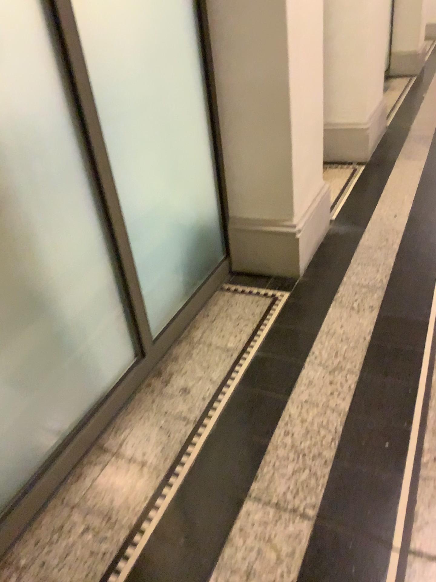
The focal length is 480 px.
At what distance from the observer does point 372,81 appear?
3.71 meters

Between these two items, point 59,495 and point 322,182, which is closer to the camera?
point 59,495

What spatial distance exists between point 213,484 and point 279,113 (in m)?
1.48

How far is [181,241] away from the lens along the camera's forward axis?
6.80 feet

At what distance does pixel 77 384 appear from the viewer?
1545 mm

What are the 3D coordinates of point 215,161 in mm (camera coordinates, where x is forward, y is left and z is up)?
(2244, 6, 578)

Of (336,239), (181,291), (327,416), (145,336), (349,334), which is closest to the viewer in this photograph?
(327,416)

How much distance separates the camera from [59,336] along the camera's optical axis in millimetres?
1436

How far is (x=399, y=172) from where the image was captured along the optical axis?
11.6ft

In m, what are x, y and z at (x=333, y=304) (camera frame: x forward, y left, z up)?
(2.18, -0.53, -0.09)

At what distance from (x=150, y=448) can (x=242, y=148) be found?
1340 millimetres

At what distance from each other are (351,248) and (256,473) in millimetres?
1536

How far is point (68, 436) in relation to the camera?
153 cm

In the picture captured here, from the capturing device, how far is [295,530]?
130cm

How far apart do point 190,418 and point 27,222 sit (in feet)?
2.84

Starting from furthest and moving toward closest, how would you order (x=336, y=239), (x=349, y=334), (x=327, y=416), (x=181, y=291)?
1. (x=336, y=239)
2. (x=181, y=291)
3. (x=349, y=334)
4. (x=327, y=416)

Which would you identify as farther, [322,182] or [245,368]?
[322,182]

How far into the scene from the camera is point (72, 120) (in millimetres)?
1376

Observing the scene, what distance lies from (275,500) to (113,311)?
804 millimetres

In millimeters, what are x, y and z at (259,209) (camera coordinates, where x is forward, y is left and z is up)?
(2283, -200, 361)

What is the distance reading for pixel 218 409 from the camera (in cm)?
172

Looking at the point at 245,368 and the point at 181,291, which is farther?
the point at 181,291

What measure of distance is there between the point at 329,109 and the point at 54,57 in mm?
2755
